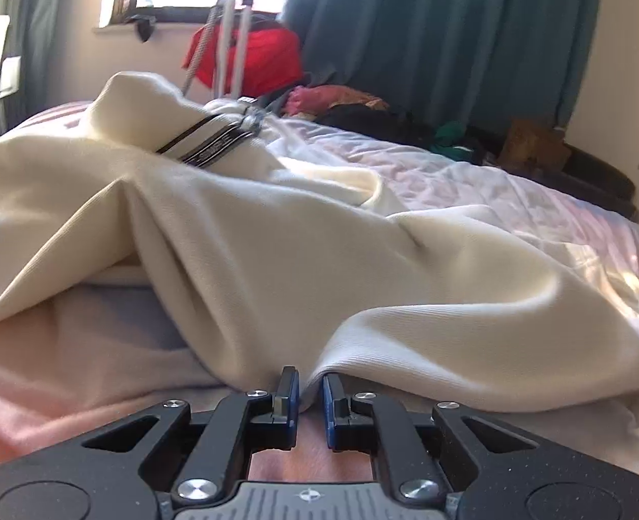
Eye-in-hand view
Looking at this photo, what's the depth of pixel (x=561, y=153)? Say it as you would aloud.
five feet

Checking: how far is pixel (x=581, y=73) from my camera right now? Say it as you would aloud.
five feet

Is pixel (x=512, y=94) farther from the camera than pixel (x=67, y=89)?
yes

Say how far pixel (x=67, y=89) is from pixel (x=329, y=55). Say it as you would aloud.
four feet

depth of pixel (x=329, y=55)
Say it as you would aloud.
five feet

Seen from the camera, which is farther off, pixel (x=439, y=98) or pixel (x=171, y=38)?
pixel (x=439, y=98)

